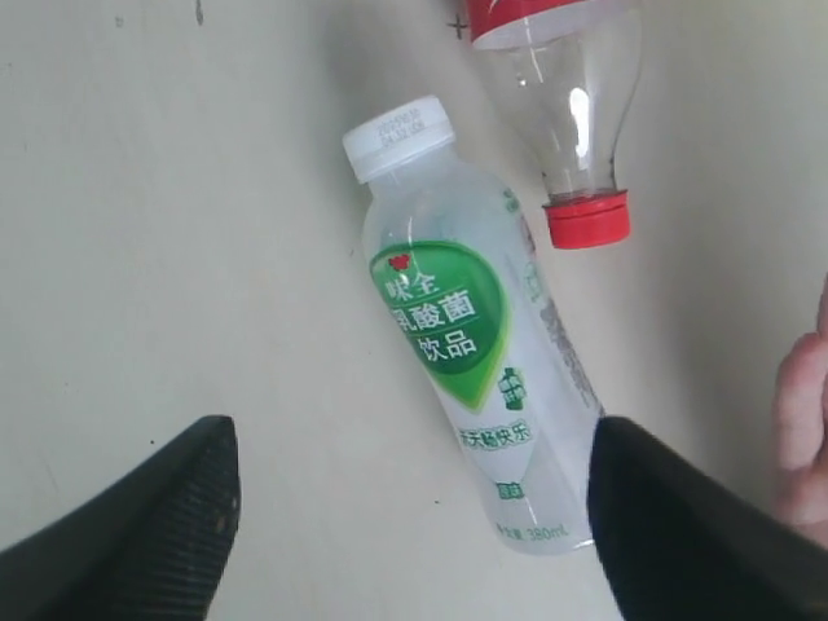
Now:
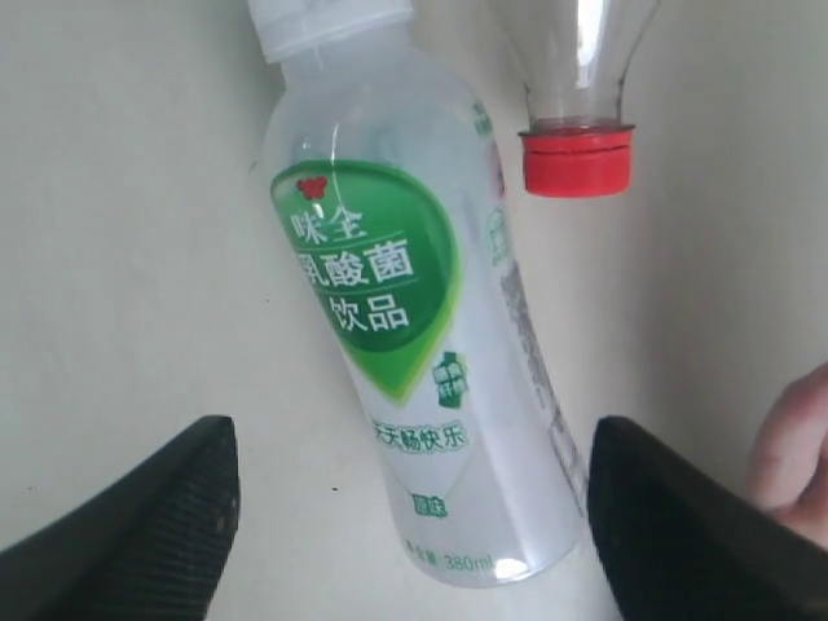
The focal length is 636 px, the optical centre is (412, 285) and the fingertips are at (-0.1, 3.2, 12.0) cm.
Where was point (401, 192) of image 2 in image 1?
[460, 257]
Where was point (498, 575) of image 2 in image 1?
[571, 540]
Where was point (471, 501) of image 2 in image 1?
[541, 482]
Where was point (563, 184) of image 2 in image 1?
[579, 238]
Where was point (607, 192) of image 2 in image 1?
[614, 240]
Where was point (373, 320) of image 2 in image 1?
[451, 350]
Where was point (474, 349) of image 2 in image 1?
[527, 364]
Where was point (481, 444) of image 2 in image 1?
[543, 436]
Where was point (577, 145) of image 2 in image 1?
[586, 209]
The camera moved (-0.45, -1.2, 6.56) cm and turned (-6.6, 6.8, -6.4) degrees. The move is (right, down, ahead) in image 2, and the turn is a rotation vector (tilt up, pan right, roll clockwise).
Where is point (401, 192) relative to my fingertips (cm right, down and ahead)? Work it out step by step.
Same point in image 1: (460, 257)
Lens distortion: small
Without the rotation = (460, 257) rotated by (6.6, -6.8, 6.4) degrees = (392, 184)
Disparity in x = 392 - 401 = -9 px, too small to triangulate
Estimated depth ≈ 15.0 cm
Right of the camera = (x - centre x) * depth / focal length = (401 - 412) * 15.0 / 636 = -0.3 cm
Down from the camera = (y - centre y) * depth / focal length = (192 - 285) * 15.0 / 636 = -2.2 cm
From the fingertips = (right, down, depth) - fingertips = (-0.3, -2.2, 15.0) - (-0.1, 3.2, 12.0) = (-0.2, -5.4, 3.0) cm
Would closing now pinch that exact spot? no
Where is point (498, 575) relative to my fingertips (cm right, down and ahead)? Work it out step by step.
Same point in image 1: (571, 540)
Lens distortion: small
Without the rotation = (571, 540) rotated by (6.6, -6.8, 6.4) degrees = (465, 465)
Disparity in y = 465 - 575 = -110 px
Pixels from centre = 465 - 285 = 180 px
Depth = (focal length * move down - pixels from centre * move ahead) / disparity = (636 * (-1.2) - 180 * 6.56) / (-110) = (-763.2 - 1180.8) / (-110) = -1944 / (-110) = 17.7 cm
Right of the camera = (x - centre x) * depth / focal length = (498 - 412) * 17.7 / 636 = 2.4 cm
Down from the camera = (y - centre y) * depth / focal length = (575 - 285) * 17.7 / 636 = 8.1 cm
From the fingertips = (right, down, depth) - fingertips = (2.4, 8.1, 17.7) - (-0.1, 3.2, 12.0) = (2.5, 4.9, 5.7) cm
Would closing now pinch that exact spot? no
